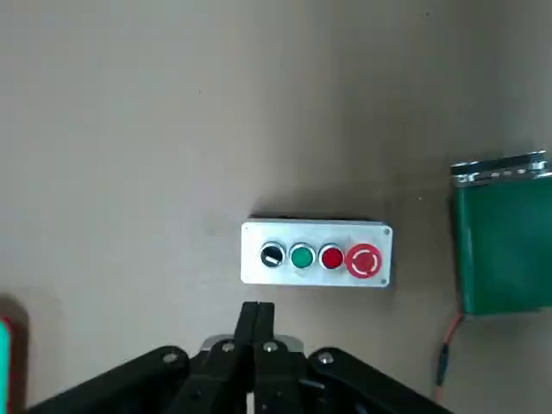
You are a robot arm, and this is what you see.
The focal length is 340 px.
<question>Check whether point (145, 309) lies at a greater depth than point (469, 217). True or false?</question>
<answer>True.</answer>
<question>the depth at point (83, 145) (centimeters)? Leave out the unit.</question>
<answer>43.3</answer>
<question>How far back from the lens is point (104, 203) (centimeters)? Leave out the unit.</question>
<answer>44.2</answer>
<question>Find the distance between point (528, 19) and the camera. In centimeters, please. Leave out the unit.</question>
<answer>41.4</answer>
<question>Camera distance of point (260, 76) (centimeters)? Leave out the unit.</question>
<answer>42.3</answer>
